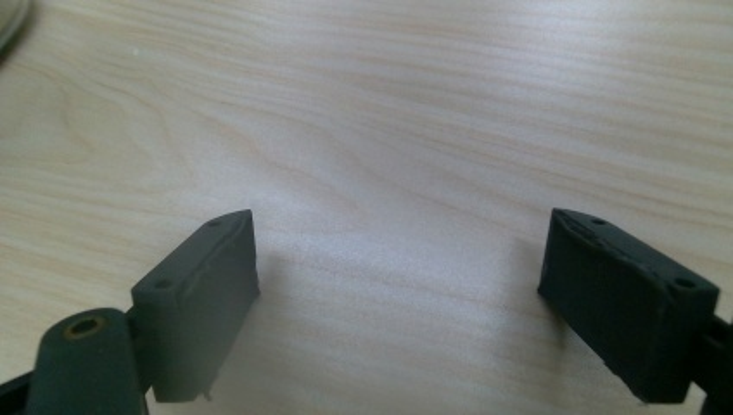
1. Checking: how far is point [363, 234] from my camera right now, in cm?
11.0 centimetres.
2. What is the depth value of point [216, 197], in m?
0.116 metres.
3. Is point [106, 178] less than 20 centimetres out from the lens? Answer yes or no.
Yes.
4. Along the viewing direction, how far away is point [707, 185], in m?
0.115 metres.
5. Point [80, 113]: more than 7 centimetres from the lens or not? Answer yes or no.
Yes.
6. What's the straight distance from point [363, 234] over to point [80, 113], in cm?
10.9 centimetres.
